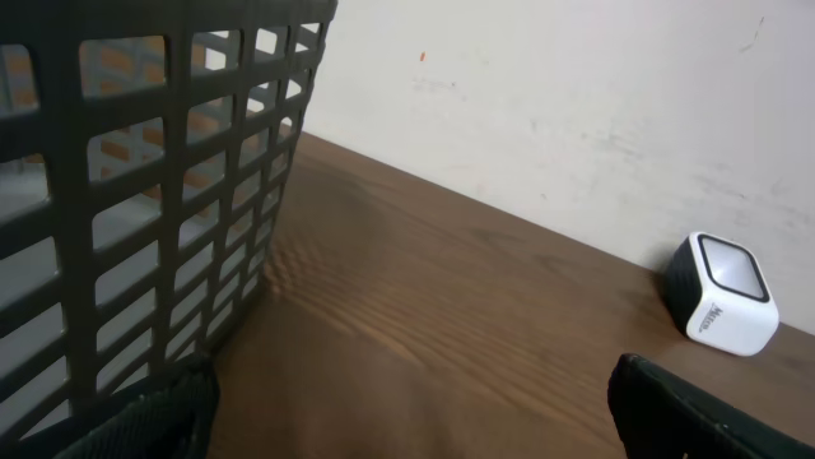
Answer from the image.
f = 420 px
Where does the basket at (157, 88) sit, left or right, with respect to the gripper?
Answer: Left
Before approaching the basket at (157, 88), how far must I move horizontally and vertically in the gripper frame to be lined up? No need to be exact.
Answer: Left by 7 centimetres, up by 6 centimetres
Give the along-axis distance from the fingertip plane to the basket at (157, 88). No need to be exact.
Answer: 5 centimetres
